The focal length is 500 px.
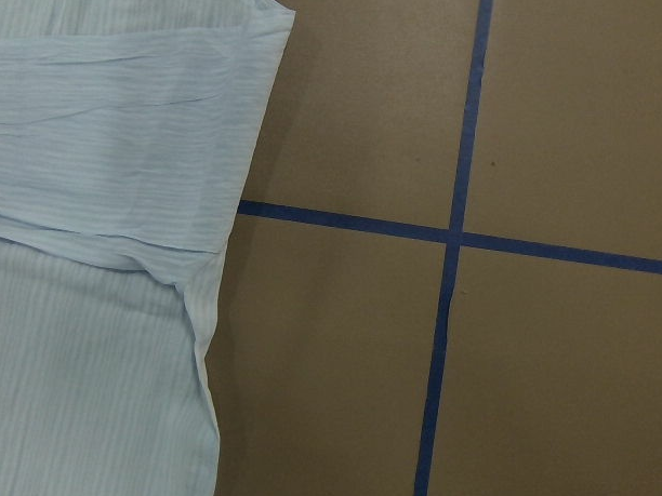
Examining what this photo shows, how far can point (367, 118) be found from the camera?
0.358m

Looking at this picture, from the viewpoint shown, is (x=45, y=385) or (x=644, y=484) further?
(x=644, y=484)

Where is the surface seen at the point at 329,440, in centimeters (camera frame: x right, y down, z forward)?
(-0.1, 13.2, 34.3)

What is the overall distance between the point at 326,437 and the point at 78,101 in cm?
28.7

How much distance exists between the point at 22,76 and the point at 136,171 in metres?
0.103

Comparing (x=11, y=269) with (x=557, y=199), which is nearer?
(x=11, y=269)

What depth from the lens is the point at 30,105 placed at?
1.115ft

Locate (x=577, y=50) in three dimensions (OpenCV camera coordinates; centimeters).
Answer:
(18.2, -14.6, 37.0)

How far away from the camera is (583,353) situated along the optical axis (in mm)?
359

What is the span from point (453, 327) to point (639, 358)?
0.139m

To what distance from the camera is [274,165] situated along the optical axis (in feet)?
1.153

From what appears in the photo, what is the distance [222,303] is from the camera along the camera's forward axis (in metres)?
0.344

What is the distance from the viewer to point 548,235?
14.23 inches

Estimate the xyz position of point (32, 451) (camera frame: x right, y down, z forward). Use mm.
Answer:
(-197, 134, 327)

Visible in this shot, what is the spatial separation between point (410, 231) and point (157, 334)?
0.617 ft

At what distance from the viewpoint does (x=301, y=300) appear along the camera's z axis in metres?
0.347

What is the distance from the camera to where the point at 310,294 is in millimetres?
348

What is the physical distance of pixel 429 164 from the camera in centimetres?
35.9

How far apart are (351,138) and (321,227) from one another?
67 mm

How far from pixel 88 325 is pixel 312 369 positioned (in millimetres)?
154
